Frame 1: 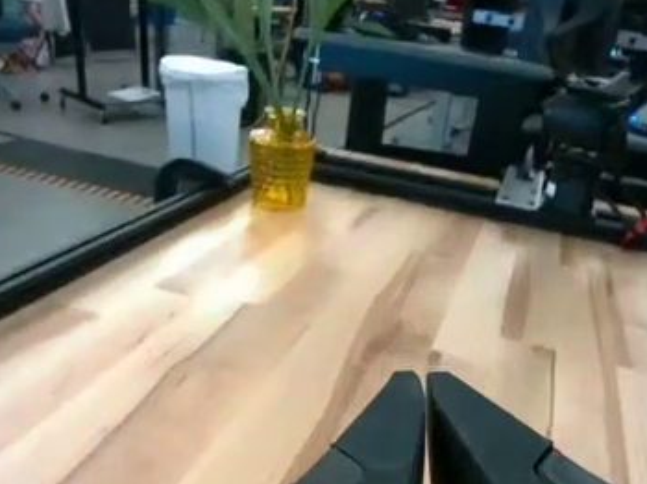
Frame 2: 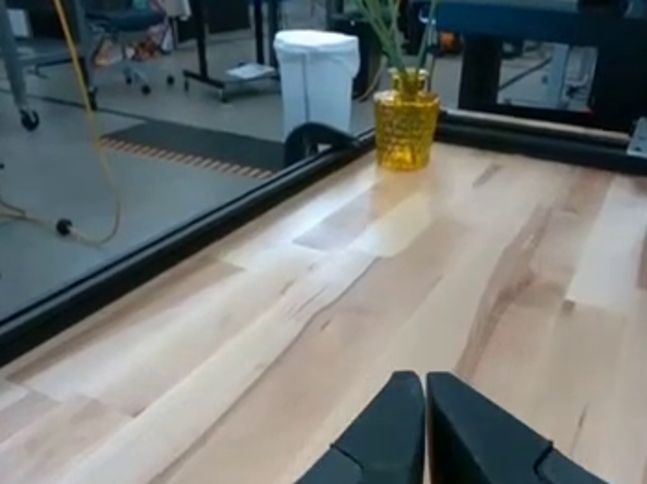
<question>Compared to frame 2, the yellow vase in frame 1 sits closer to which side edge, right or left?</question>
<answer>left</answer>
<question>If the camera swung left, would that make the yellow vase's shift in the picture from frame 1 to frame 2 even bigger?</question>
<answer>yes</answer>
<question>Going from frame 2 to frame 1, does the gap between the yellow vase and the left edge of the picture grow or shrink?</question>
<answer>shrink</answer>
